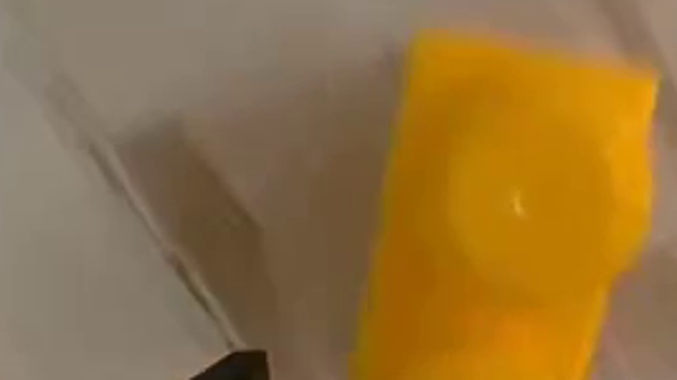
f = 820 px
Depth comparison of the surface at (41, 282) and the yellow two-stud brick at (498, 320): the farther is the surface at (41, 282).
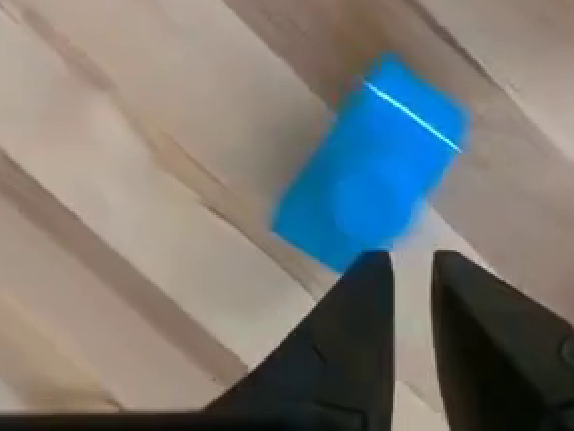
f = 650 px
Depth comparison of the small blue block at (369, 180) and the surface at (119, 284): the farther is the surface at (119, 284).
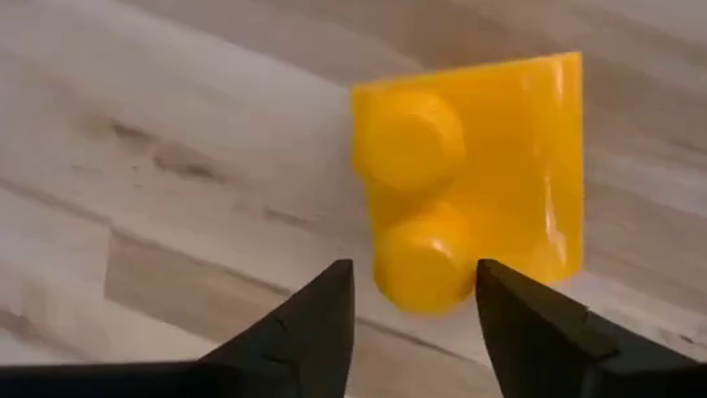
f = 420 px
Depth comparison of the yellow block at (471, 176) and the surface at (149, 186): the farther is the surface at (149, 186).
